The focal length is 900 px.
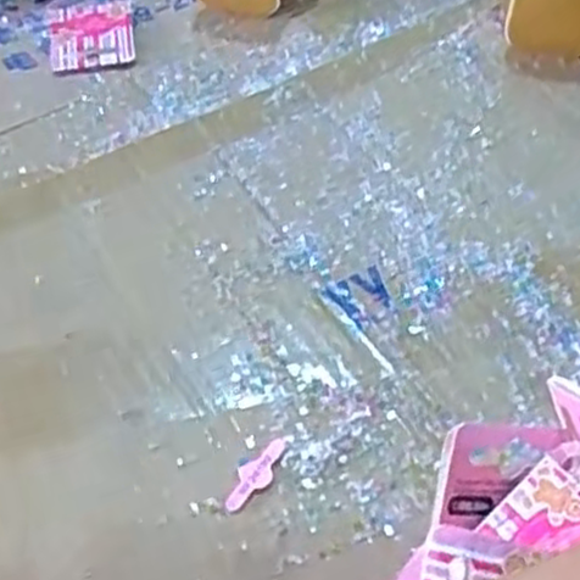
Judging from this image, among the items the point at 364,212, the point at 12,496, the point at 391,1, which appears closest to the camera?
the point at 12,496

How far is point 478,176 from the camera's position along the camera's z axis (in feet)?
1.385

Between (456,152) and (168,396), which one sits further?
(456,152)

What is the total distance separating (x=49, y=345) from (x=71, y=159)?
111 millimetres

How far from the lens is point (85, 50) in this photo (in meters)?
0.487

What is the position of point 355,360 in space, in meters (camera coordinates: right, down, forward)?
(0.025, 0.027, 0.357)

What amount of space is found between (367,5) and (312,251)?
0.199 metres

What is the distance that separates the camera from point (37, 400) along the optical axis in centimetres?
34.7

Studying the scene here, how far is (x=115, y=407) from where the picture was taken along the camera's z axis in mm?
345

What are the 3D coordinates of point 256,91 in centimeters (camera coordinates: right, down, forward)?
(-1.7, -10.3, 46.5)

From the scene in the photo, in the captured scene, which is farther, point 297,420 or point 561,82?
point 561,82

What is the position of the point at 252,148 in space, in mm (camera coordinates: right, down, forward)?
(-18, -68, 432)

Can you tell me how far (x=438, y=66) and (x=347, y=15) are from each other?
0.077m

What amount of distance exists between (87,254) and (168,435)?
0.099 metres

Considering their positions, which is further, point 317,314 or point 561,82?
point 561,82

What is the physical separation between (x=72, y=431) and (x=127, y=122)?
18.1 cm

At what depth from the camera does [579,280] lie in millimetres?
381

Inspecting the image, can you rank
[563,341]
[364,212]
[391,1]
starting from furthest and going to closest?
[391,1] > [364,212] > [563,341]

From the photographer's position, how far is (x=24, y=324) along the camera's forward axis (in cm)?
37.0

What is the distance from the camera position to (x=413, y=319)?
369 mm

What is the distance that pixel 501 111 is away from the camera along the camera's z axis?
450 millimetres

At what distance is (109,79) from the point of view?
48.0 centimetres

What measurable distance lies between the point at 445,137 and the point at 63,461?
0.764ft
